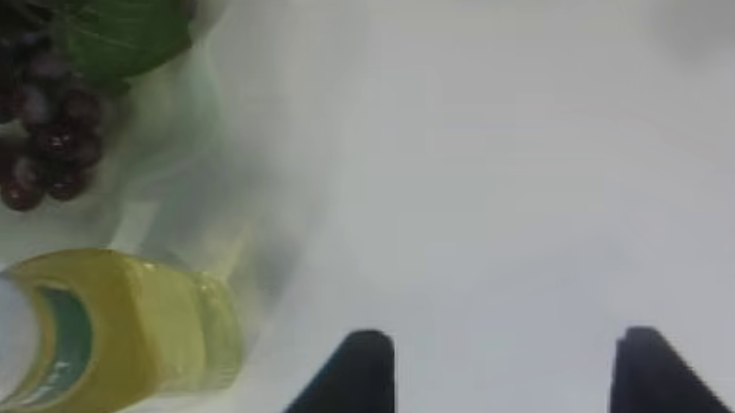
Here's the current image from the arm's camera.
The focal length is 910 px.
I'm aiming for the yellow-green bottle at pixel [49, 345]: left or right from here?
left
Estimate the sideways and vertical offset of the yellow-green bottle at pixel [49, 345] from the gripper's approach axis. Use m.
left by 0.130 and down by 0.076
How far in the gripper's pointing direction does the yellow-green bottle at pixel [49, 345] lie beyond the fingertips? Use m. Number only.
0.128
